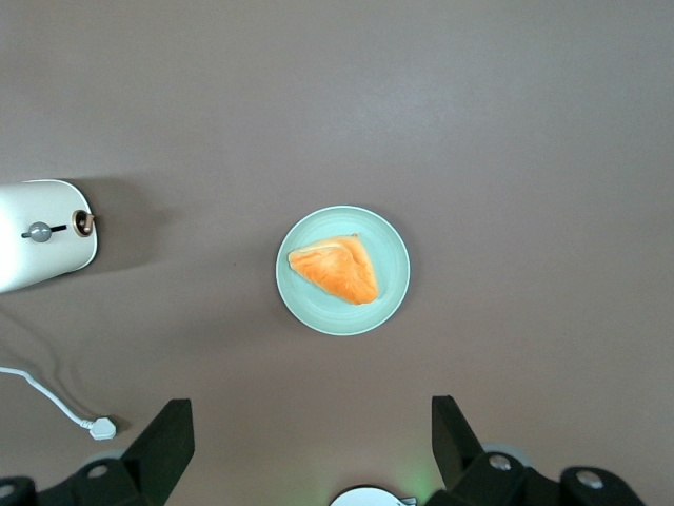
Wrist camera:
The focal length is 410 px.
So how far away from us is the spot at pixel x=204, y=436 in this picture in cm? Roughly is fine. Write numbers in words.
sixty-eight centimetres
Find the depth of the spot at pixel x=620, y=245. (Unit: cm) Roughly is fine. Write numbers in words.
sixty-two centimetres
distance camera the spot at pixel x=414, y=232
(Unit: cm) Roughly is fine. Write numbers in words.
sixty-two centimetres
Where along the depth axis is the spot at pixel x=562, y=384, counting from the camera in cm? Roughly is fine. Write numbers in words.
sixty-seven centimetres
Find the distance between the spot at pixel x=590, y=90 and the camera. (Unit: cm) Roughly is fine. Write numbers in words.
fifty-eight centimetres
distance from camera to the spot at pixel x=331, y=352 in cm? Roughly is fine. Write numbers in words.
sixty-five centimetres
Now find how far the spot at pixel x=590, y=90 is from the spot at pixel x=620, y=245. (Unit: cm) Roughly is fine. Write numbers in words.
twenty-four centimetres
